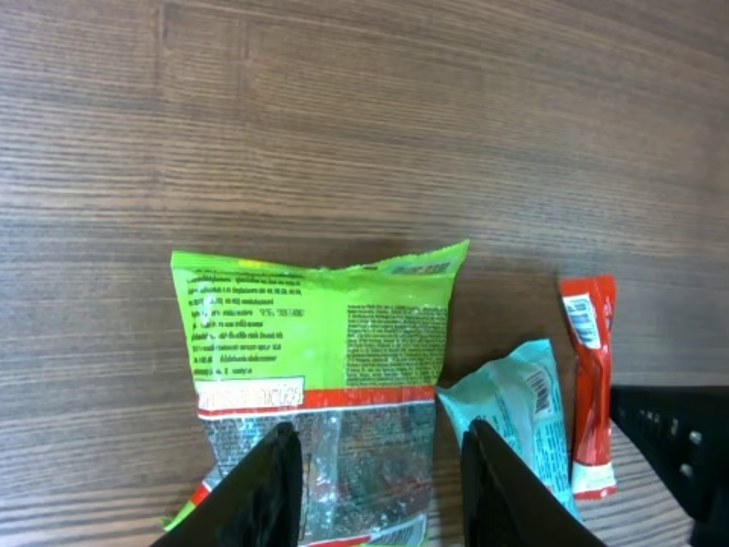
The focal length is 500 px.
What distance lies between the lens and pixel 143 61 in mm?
224

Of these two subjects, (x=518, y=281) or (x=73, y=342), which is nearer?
(x=73, y=342)

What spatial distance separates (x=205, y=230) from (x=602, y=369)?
0.248 meters

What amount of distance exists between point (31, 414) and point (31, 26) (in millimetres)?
163

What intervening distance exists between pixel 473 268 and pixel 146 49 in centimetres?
19.9

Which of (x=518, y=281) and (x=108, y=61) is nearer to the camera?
(x=108, y=61)

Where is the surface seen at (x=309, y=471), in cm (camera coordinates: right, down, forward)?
(-2.5, 8.9, 22.3)

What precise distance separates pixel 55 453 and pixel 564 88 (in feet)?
1.104

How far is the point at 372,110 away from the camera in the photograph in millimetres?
262

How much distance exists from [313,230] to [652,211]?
243mm

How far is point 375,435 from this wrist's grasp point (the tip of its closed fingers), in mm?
150

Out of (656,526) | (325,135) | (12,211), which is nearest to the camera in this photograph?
(12,211)

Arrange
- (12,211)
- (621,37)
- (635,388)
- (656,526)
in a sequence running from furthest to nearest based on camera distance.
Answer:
1. (656,526)
2. (621,37)
3. (635,388)
4. (12,211)

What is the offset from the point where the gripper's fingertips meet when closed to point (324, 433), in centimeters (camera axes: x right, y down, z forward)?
(-2.1, 3.9, 13.0)

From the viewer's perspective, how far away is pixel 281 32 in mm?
244

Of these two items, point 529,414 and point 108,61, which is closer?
point 108,61

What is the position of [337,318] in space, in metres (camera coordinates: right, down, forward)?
(-0.012, 0.021, 0.230)

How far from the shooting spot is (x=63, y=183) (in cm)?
21.5

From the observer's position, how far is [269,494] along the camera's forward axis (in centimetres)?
7.2

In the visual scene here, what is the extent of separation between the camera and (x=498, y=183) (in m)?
0.291

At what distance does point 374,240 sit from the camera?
0.870 ft

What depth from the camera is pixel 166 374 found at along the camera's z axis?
23.3cm

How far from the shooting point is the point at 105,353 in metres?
0.224

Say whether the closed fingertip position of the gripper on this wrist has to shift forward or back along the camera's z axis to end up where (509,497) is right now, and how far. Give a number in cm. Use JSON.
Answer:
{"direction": "back", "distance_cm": 3.1}

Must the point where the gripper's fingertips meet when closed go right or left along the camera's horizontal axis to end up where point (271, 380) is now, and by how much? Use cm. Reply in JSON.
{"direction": "left", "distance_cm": 4.3}

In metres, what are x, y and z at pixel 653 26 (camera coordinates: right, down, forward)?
(0.200, -0.170, 0.328)

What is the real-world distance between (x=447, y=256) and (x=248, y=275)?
0.099m
